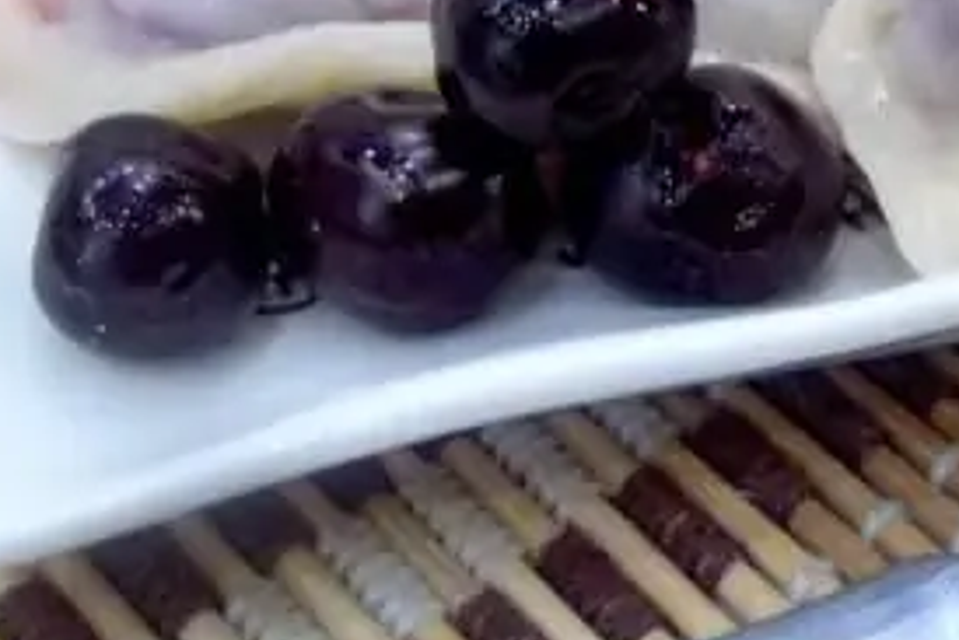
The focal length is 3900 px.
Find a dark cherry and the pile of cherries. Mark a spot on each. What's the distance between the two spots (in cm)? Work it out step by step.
Dark cherry: pixel (404, 211), depth ≈ 27.0 cm
Pile of cherries: pixel (460, 169), depth ≈ 27.4 cm
Difference in the image plane ≈ 0.4 cm
Depth difference = 27.4 − 27.0 = 0.4 cm
Distance = √(difference in the image plane² + depth difference²) = √(0.4² + 0.4²) = 0.6 cm
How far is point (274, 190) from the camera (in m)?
0.277
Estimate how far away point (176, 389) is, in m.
0.273
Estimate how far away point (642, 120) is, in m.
0.278
